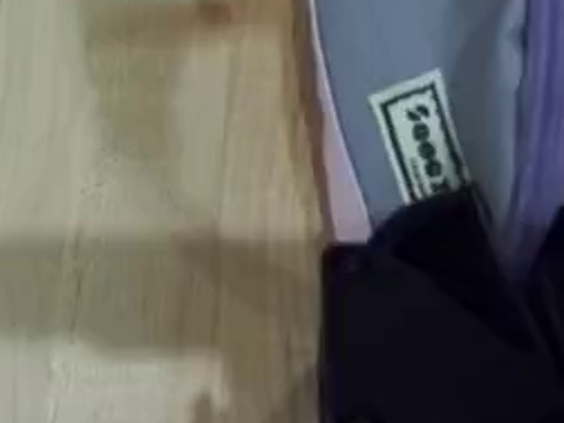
distance camera point column 222, row 392
(Unit: m)
About 0.247 m
If I'm looking through this camera, how far away is point column 101, row 81, in m?
About 0.260 m
How far is point column 262, row 10 from me, looking through this camera, in m?
About 0.270 m
I want to know how far point column 531, row 195 is from the camera. (Unit: m)
About 0.174 m
